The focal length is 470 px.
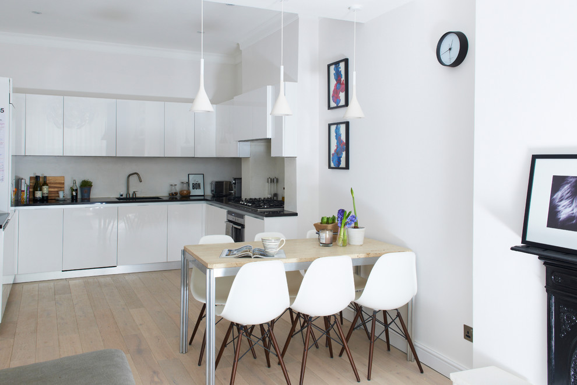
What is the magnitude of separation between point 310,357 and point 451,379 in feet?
4.07

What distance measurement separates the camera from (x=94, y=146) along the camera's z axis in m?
5.83

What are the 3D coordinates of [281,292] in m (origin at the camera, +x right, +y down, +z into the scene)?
(-0.04, 0.61, 2.88)

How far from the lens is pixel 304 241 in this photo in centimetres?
368

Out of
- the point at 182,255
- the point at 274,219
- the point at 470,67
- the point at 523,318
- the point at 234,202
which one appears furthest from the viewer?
the point at 234,202

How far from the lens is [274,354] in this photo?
11.3ft

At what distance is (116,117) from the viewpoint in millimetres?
5898

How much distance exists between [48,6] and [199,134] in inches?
89.9

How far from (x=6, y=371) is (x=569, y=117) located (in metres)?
2.68

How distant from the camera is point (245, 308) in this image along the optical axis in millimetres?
2779

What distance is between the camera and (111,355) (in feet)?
7.20

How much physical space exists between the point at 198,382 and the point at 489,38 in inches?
103

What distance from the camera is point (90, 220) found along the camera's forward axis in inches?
222

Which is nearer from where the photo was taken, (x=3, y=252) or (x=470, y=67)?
(x=470, y=67)

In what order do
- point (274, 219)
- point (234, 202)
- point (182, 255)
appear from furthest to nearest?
1. point (234, 202)
2. point (274, 219)
3. point (182, 255)

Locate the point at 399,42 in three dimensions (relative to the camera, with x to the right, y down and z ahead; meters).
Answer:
(0.83, -1.12, 3.50)

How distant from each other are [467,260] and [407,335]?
0.69 metres

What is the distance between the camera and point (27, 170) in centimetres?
593

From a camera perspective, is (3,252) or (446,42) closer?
(446,42)

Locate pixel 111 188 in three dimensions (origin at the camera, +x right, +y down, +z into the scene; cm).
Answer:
(-241, -6, 637)

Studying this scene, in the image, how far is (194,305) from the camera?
4566 millimetres

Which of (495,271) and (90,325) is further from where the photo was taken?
(90,325)

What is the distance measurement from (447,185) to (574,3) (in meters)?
1.34
